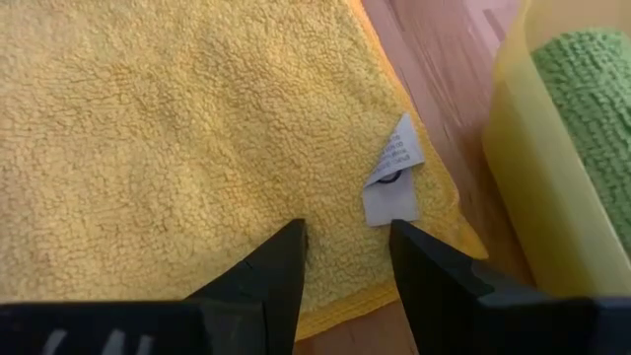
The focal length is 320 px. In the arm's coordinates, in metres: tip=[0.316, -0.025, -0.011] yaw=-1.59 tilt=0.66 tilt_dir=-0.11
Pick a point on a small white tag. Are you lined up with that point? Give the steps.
Small white tag: pixel (392, 178)
Spot straight below the gripper: (351, 233)
Error right in the picture ≈ 0.014 m
Error up in the picture ≈ 0.018 m
Picture right, in the arm's axes = (cos(yaw), sin(yaw)) = (cos(-1.59), sin(-1.59)) = (-0.019, -1.000)
Picture up, in the arm's axes = (-sin(yaw), cos(yaw)) = (1.000, -0.019)
Move = error right × picture right + error up × picture up = 0.014 × (-0.019, -1.000) + 0.018 × (1.000, -0.019) = (0.018, -0.014) m
New position = tip + move = (0.316, -0.025) + (0.018, -0.014) = (0.334, -0.039) m
Length of the move = √(0.018² + (-0.014)²) = 0.023 m
Lined up (within 0.02 m)? 0.023 ≥ 0.02, so no
